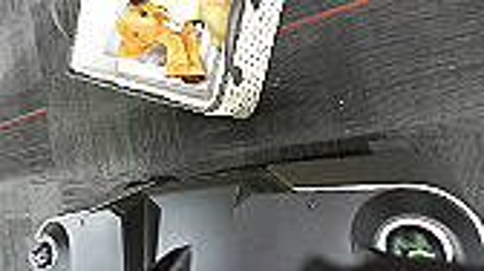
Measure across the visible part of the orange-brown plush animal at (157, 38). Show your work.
True size ≈ 13.7 cm
Edge pixels: (119, 22), (196, 55)
Size in pixels = √((196 - 119)² + (55 - 22)²) = 84 px
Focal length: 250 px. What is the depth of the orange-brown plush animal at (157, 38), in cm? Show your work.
Distance from the camera = focal length · true size / size in pixels = 250 · 13.7 / 84 = 40.8 cm
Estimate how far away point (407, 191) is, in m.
0.232
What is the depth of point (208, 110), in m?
0.424
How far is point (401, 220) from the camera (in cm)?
22.3
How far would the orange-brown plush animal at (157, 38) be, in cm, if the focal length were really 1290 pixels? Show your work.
Distance from the camera = focal length · true size / size in pixels = 1290 · 13.7 / 84 = 210.4 cm
